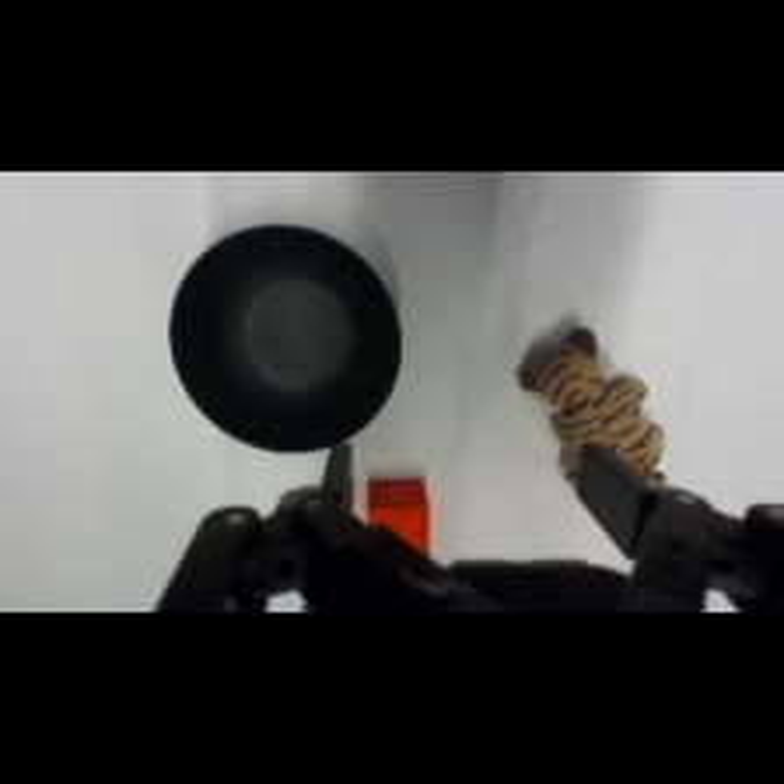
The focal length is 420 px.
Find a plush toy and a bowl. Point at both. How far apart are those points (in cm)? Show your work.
Plush toy: at (596, 411), depth ≈ 34.0 cm
Bowl: at (285, 337), depth ≈ 37.6 cm
Gap in the image plane ≈ 26.7 cm
Depth gap = 37.6 - 34.0 = 3.6 cm
Straight-line distance = √(gap in the image plane² + depth gap²) = √(26.7² + 3.6²) = 26.9 cm
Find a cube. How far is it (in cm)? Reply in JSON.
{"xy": [400, 509], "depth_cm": 37.9}
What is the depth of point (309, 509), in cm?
10.5
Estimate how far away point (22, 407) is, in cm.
39.9
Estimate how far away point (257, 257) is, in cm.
33.2
